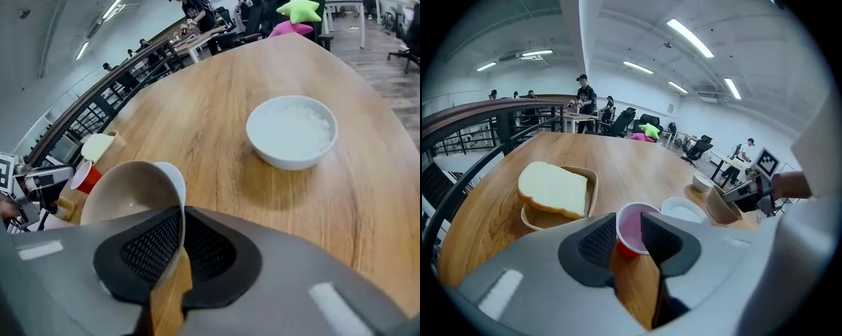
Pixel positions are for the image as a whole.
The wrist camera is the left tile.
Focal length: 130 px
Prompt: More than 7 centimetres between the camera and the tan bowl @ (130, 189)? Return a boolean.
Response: True

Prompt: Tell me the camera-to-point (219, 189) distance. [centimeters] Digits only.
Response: 18.8

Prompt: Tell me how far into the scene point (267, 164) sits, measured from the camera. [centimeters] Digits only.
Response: 18.0

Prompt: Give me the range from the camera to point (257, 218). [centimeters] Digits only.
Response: 15.3

